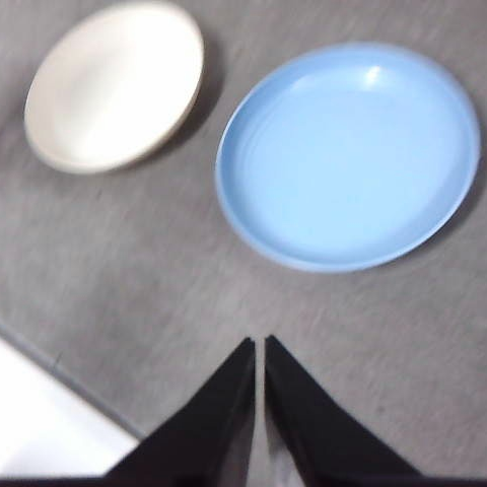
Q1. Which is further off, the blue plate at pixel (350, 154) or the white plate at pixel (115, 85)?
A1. white plate

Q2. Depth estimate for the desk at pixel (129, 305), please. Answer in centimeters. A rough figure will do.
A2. 39

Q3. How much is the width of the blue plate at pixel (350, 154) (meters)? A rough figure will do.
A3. 0.20

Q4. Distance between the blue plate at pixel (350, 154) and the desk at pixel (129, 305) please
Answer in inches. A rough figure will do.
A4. 9

